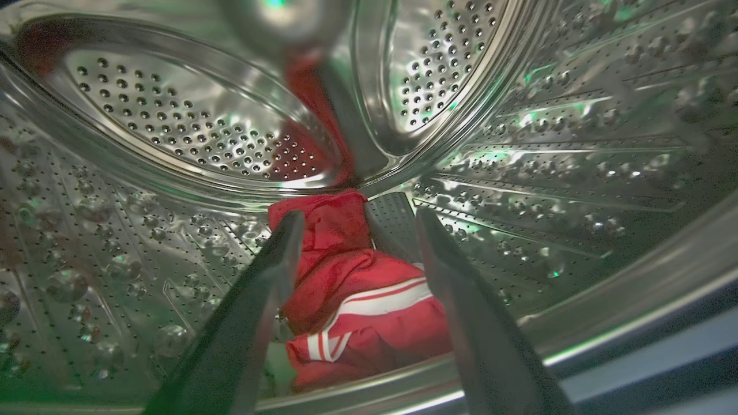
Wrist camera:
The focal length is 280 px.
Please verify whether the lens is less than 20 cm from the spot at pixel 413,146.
no
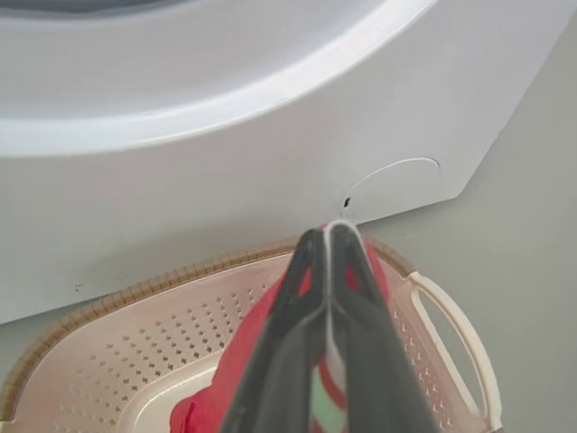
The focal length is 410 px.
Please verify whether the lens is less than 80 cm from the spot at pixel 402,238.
yes
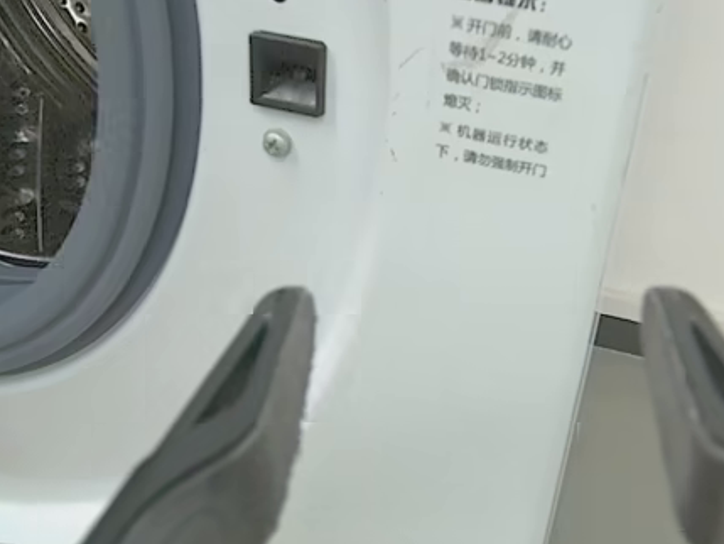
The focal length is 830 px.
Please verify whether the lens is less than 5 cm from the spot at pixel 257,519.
no
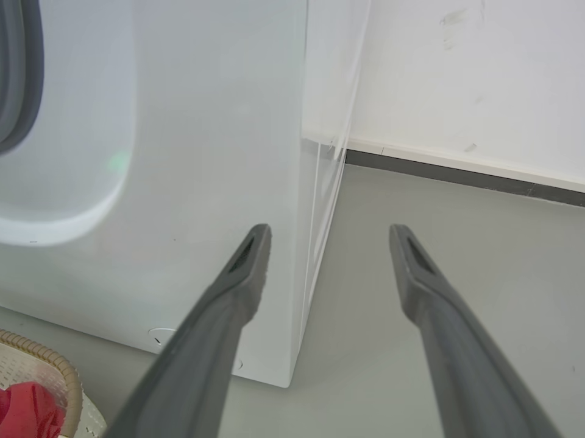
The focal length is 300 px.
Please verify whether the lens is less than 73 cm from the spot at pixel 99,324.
yes
